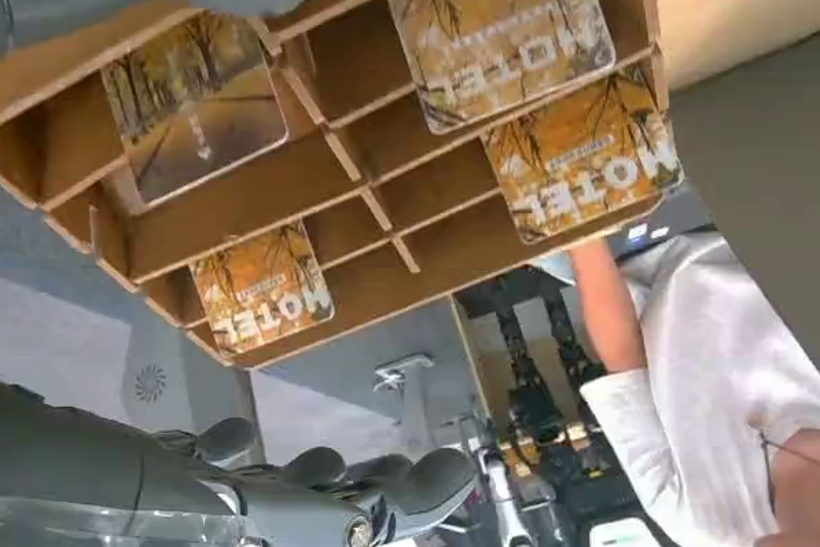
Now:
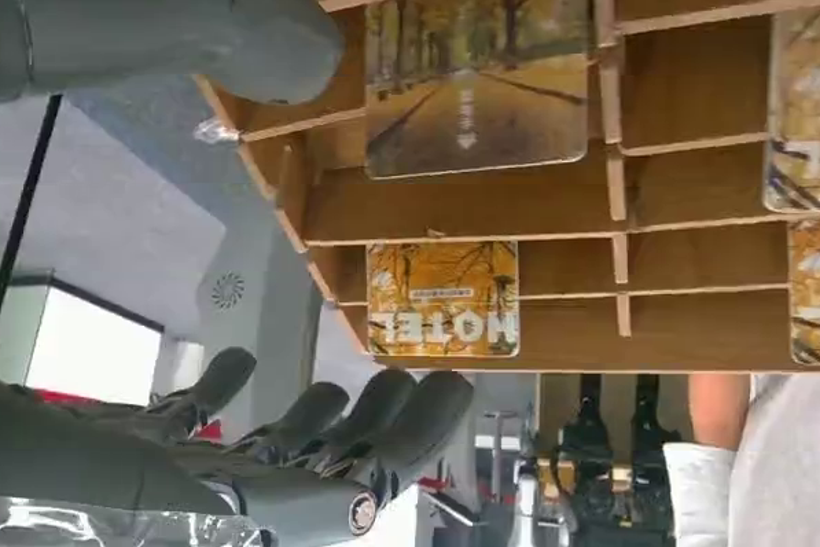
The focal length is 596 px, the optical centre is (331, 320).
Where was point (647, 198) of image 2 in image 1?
[375, 157]
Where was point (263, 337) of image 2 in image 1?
[197, 416]
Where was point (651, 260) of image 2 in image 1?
[404, 204]
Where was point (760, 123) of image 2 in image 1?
[409, 76]
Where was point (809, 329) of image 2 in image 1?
[524, 215]
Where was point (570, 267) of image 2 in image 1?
[351, 231]
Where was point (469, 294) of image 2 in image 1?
[282, 280]
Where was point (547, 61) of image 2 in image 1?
[241, 76]
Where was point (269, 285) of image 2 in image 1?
[189, 365]
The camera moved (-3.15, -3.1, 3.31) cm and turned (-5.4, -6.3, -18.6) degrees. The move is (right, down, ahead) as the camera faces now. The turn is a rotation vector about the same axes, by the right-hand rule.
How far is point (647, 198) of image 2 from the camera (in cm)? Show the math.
Same point in image 1: (375, 157)
Lens distortion: small
With the camera's turn undone = (375, 157) rotated by (5.4, 6.3, 18.6) degrees = (505, 127)
Disparity in x = 505 − 647 = -142 px
Pixels from centre = 505 − 331 = 174 px
Depth = (focal length × move right − pixels from centre × move ahead) ÷ disparity = (596 × (-3.15) − 174 × 3.31) ÷ (-142) = (-1877.4 − 575.94) ÷ (-142) = -2453.34 ÷ (-142) = 17.3 cm
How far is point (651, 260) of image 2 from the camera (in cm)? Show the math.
Same point in image 1: (404, 204)
Lens distortion: small
With the camera's turn undone = (404, 204) rotated by (5.4, 6.3, 18.6) degrees = (517, 184)
Disparity in x = 517 − 651 = -134 px
Pixels from centre = 517 − 331 = 186 px
Depth = (focal length × move right − pixels from centre × move ahead) ÷ disparity = (596 × (-3.15) − 186 × 3.31) ÷ (-134) = (-1877.4 − 615.66) ÷ (-134) = -2493.06 ÷ (-134) = 18.6 cm
